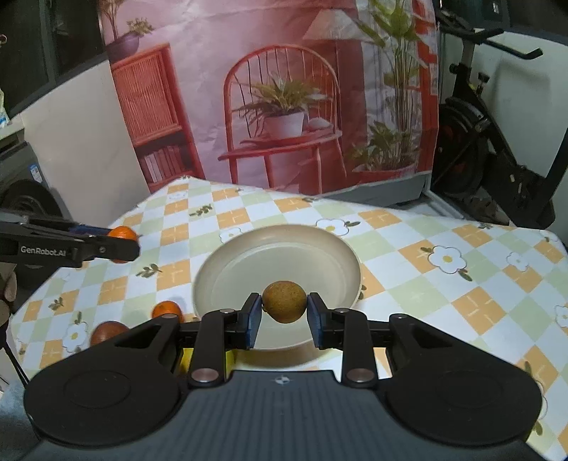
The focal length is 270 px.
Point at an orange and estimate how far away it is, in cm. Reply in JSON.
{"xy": [172, 307], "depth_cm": 27.6}
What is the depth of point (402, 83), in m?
0.860
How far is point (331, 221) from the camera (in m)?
0.418
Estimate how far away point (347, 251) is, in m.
0.318
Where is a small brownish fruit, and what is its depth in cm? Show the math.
Location: (284, 300)
Edges: (284, 281), (284, 323)
Apparent size = 323 - 281 = 42 px
Real size ≈ 2.3 cm
Depth = focal length * real size / apparent size = 270 * 2.3 / 42 = 14.8 cm
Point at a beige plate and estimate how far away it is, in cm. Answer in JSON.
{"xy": [304, 255], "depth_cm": 35.0}
